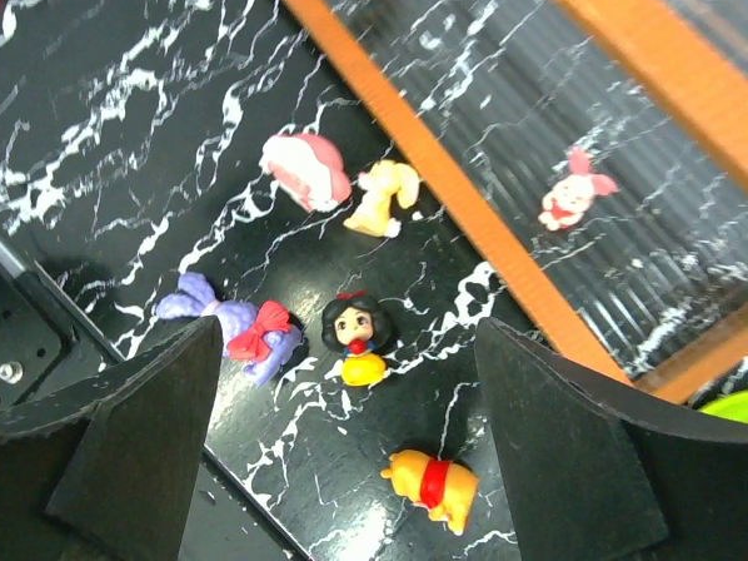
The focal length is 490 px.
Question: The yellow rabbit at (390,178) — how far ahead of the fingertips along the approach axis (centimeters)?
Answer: approximately 15.6 centimeters

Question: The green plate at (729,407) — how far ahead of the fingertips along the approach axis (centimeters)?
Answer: approximately 2.4 centimeters

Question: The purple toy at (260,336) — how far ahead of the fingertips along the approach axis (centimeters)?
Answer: approximately 6.9 centimeters

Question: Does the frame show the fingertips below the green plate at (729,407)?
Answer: no

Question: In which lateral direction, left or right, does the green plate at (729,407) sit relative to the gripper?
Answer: right

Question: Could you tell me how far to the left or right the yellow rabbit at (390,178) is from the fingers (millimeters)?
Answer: right by 26 millimeters

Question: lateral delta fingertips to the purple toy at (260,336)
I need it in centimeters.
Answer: left by 5.1 centimeters

